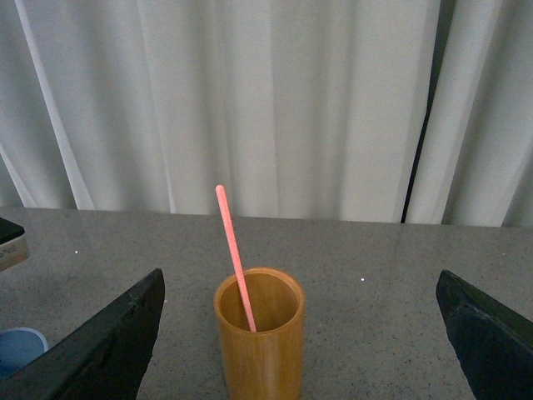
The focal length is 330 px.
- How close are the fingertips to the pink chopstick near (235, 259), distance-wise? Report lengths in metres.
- 0.21 m.
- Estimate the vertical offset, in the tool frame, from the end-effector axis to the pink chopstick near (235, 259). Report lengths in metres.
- 0.13 m down.
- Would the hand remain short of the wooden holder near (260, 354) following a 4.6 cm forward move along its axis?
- Yes.
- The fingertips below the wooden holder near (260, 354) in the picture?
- No.
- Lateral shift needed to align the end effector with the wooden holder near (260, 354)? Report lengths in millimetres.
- 14 mm left.
